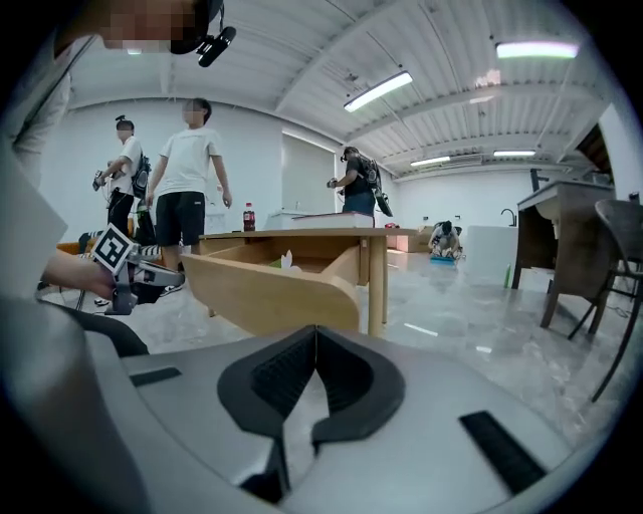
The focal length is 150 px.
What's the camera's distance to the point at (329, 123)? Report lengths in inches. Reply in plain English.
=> The point at (329, 123) is at a depth of 111.4 inches.
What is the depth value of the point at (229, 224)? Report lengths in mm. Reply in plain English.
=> The range from the camera to the point at (229, 224) is 2095 millimetres.
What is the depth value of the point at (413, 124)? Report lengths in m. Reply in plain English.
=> The estimated depth of the point at (413, 124) from the camera is 2.536 metres.
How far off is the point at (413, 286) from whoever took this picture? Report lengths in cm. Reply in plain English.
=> The estimated depth of the point at (413, 286) from the camera is 119.4 centimetres.
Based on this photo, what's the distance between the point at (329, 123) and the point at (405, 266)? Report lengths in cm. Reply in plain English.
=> Taking depth into account, the point at (329, 123) and the point at (405, 266) are 337.4 centimetres apart.
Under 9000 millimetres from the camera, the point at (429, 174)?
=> yes
